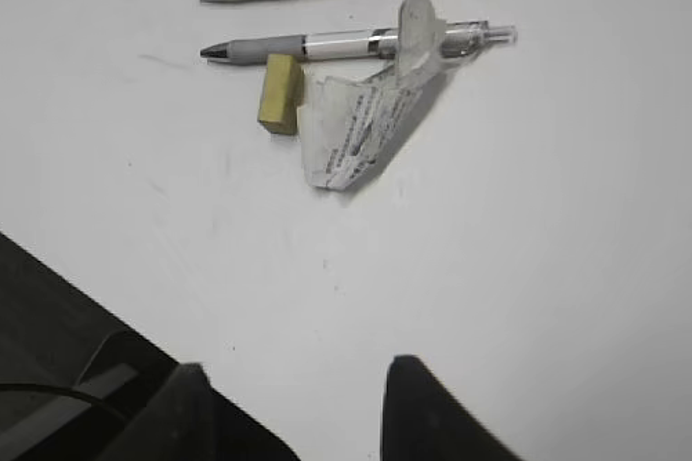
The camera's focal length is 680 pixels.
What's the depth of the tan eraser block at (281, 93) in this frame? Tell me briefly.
Maybe 11.7 inches.
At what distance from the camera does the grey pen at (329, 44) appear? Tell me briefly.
Looks like 12.3 inches.
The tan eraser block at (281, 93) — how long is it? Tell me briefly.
I'd say 1.3 inches.
